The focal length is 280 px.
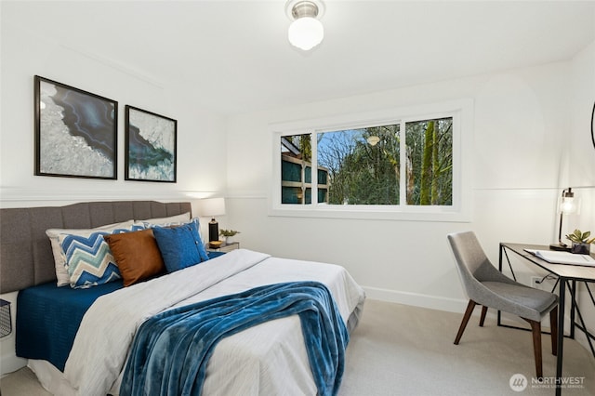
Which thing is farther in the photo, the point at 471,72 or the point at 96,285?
the point at 471,72

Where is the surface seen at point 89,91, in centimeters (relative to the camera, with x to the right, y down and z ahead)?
(-181, -93, 239)

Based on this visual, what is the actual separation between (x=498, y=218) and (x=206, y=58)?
3140 mm

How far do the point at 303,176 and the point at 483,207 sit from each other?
2101 millimetres

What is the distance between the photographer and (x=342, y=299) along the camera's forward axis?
6.81ft

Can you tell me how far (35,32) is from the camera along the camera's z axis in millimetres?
2047

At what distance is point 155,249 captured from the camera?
217cm

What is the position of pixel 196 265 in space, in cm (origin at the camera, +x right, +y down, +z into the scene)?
(-81, 54, 222)

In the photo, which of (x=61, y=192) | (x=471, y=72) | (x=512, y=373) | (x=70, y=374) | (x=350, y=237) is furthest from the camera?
(x=350, y=237)

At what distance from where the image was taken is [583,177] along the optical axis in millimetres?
2205

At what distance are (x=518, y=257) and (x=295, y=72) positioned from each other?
9.16 ft

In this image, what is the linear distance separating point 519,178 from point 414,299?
62.7 inches

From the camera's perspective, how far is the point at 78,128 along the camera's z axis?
2.28m

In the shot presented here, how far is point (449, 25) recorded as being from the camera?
6.49 feet

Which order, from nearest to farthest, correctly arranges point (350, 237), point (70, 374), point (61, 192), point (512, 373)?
point (70, 374), point (512, 373), point (61, 192), point (350, 237)

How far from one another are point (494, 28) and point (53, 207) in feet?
11.7

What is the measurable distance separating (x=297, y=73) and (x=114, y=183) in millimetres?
2056

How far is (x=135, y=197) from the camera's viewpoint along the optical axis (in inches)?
109

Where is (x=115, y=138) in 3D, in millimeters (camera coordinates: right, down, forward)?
(-1703, -562, 2578)

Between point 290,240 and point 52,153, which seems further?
point 290,240

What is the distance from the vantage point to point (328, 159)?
366cm

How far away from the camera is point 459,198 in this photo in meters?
2.87

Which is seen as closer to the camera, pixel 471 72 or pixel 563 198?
pixel 563 198
